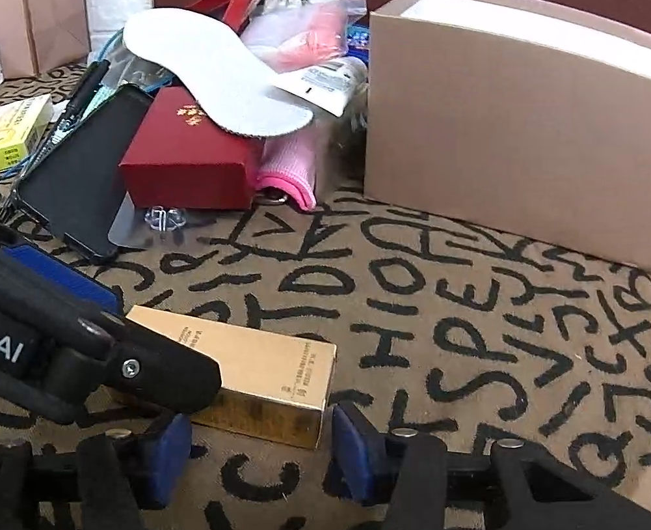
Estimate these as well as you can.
The point at (473, 86) appears at a camera distance of 9.4 inches.
Relative to the camera, the point at (266, 90) sits at a depth of 10.8 inches.
Looking at the point at (425, 504) and the point at (118, 103), the one further back is the point at (118, 103).
